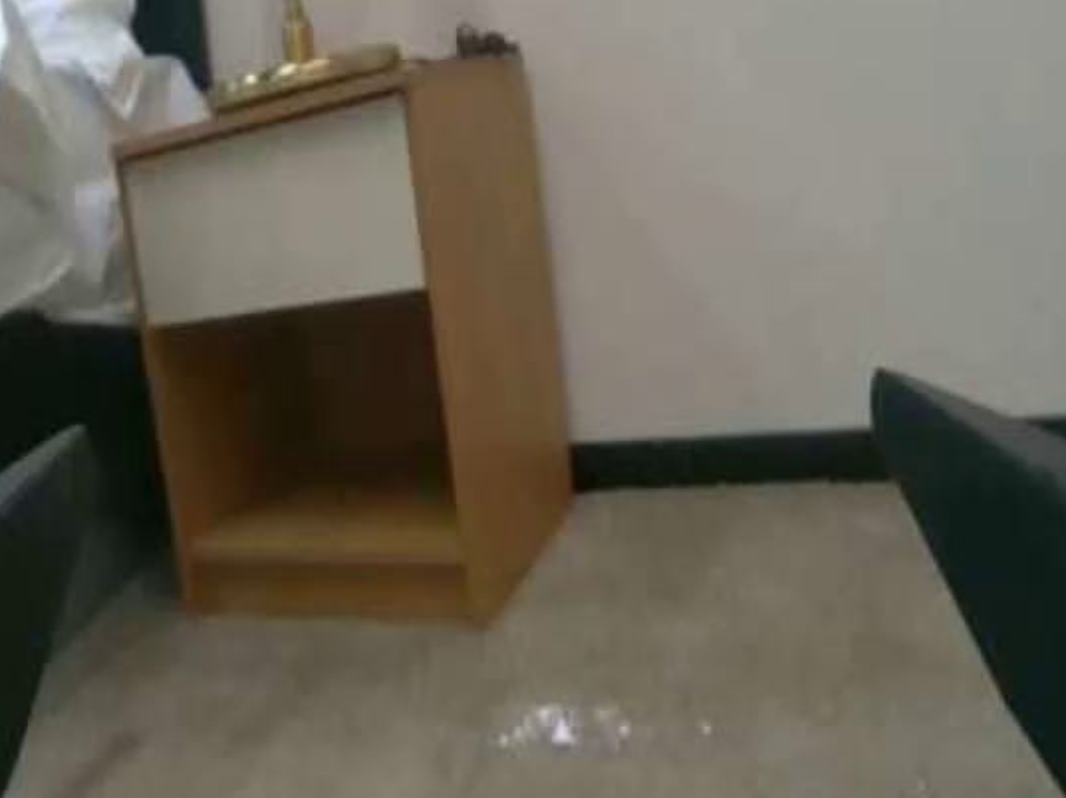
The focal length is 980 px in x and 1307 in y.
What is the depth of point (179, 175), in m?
1.076
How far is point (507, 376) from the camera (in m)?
1.101
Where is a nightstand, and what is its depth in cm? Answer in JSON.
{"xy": [340, 243], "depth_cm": 100.0}
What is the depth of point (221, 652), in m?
1.083
